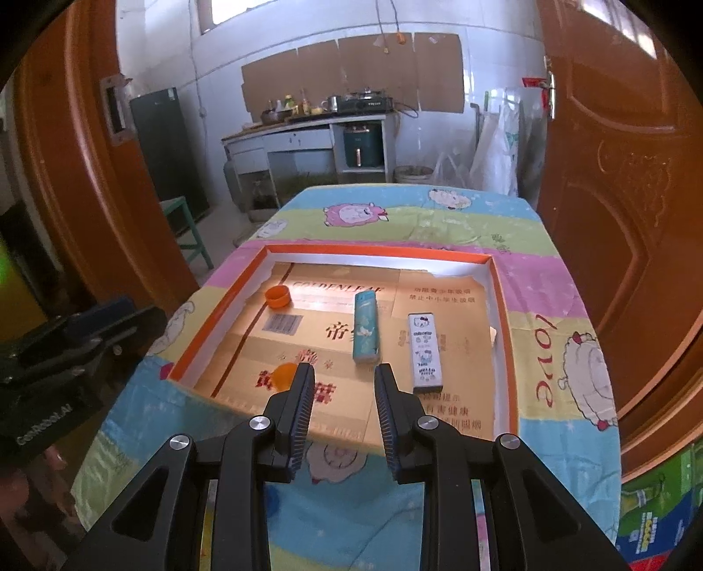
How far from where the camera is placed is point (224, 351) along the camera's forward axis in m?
0.271

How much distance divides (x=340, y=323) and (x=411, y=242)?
18.2 centimetres

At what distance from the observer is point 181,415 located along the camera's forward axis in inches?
8.47

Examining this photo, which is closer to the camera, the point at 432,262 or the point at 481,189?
the point at 432,262

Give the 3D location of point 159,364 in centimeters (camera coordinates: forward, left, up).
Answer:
(26.4, 22.5, -7.7)

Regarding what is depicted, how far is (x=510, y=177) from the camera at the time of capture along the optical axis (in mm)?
1087

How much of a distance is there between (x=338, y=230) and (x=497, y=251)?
253mm

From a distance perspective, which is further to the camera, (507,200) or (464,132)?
(464,132)

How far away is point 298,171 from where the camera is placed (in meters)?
1.973

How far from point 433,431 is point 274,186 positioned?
205.1cm

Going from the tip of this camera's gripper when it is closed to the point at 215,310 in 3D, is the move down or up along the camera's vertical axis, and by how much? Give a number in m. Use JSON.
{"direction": "up", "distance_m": 0.026}

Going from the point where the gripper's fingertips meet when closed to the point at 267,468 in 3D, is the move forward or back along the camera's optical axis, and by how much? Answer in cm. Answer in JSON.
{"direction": "back", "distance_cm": 6.6}

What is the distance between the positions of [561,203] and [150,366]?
1092mm

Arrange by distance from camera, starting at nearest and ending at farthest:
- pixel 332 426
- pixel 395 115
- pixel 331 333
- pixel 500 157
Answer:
pixel 332 426 < pixel 331 333 < pixel 500 157 < pixel 395 115

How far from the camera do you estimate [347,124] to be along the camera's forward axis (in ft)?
4.839

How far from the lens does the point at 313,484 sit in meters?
0.167

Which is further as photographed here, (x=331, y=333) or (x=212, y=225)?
(x=212, y=225)

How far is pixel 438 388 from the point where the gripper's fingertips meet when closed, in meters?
0.109

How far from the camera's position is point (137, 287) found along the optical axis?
27.4 cm

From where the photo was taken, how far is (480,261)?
11.46 inches

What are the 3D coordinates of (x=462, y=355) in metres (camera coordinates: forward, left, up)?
(0.229, -0.106, -0.050)

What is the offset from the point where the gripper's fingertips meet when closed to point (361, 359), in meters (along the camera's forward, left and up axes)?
(0.106, -0.012, -0.015)

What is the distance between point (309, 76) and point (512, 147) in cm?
160.4

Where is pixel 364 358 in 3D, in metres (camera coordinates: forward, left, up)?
(0.233, -0.016, -0.050)

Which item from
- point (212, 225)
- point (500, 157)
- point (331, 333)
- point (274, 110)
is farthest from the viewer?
point (212, 225)

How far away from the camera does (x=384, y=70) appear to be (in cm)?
142.8

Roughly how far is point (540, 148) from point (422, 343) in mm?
1557
